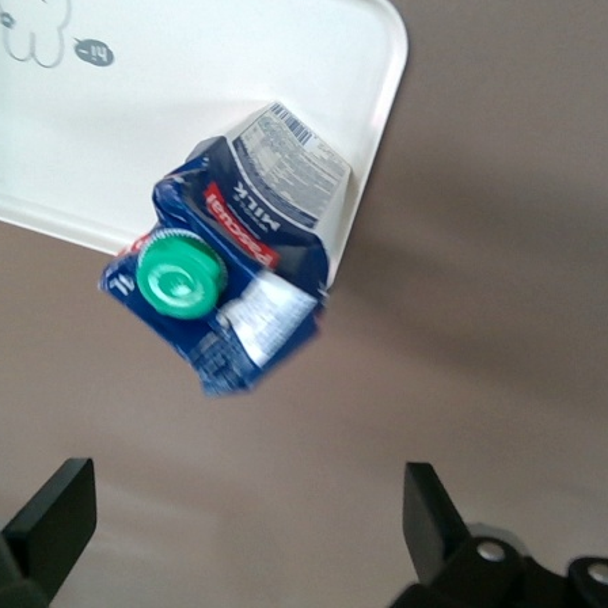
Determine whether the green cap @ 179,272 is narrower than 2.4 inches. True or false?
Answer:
true
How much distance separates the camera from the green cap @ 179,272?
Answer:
Its depth is about 7.5 inches.
